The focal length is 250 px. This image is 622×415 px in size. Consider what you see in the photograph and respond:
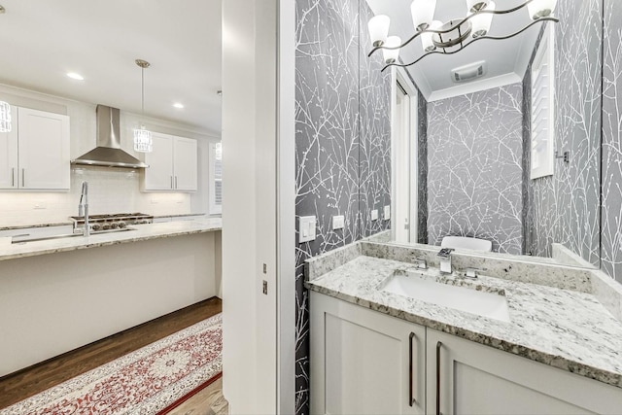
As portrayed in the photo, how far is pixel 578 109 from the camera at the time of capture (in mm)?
983

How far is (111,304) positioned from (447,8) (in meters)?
3.21

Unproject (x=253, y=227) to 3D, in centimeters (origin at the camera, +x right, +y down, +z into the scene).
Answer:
(-27, 9, 113)

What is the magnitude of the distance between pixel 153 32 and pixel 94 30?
49 cm

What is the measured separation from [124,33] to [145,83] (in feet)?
3.63

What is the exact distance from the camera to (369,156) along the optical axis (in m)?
1.64

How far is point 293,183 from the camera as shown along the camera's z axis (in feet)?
3.41

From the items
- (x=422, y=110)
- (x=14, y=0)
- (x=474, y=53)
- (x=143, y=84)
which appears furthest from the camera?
(x=143, y=84)

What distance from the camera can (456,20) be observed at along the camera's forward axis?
3.95 feet

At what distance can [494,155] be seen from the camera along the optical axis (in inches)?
47.9

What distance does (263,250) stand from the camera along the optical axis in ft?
3.45

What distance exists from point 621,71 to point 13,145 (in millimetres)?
5198

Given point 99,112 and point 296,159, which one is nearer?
point 296,159

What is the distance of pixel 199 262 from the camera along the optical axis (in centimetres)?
280

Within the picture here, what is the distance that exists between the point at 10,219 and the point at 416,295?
198 inches

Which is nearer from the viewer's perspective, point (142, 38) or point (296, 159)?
point (296, 159)

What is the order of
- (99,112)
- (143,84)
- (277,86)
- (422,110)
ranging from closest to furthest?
(277,86) < (422,110) < (143,84) < (99,112)

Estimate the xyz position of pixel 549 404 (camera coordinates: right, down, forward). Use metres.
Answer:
(0.61, 0.51, 0.63)

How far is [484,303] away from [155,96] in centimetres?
451

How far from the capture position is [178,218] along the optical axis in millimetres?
4984

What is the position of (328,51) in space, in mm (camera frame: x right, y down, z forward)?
(87, -793, 1257)

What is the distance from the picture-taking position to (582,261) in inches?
38.5
